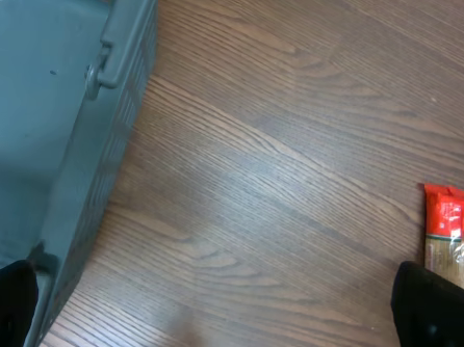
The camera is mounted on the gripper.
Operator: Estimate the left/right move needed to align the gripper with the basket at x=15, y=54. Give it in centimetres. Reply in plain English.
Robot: Seen from the wrist camera, the basket at x=15, y=54 is offset from the fingertips by 23.9 centimetres to the left.
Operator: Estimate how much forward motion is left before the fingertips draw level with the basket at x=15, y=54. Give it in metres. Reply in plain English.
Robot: The fingertips would draw level with the basket at x=15, y=54 after a forward move of 0.357 metres.
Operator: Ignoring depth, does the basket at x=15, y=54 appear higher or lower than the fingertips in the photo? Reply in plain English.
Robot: The basket at x=15, y=54 is higher in the photo.
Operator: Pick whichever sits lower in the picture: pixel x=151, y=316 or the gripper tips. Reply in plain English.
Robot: In the picture, pixel x=151, y=316 appears lower than the gripper tips.
